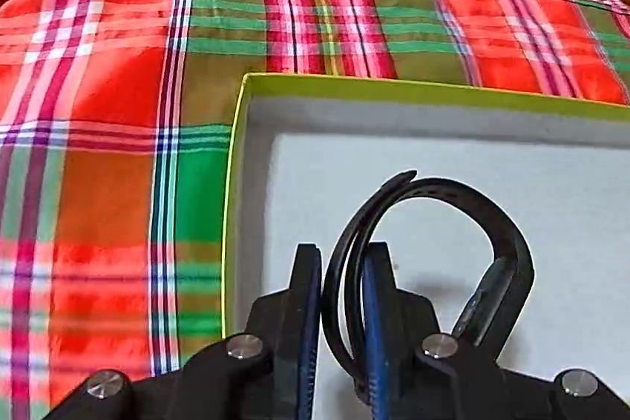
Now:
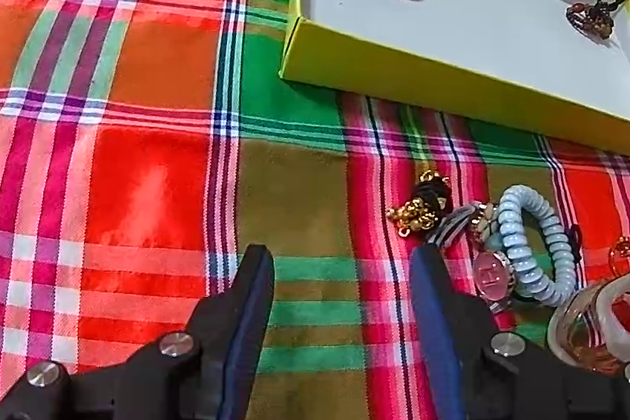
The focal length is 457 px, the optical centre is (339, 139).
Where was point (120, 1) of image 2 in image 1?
[31, 370]
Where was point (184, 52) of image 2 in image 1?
out of view
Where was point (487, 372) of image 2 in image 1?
on the gripper
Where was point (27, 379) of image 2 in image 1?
on the gripper
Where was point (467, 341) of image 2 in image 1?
on the gripper
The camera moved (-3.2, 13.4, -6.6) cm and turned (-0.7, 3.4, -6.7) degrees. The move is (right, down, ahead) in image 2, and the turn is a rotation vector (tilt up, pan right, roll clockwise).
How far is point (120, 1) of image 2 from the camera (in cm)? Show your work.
In image 1: (31, 370)
Lens distortion: too large to triangulate
Depth ≈ 18.5 cm
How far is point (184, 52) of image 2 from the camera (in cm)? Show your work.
In image 1: out of view, so can't triangulate
Depth ≈ 18.2 cm
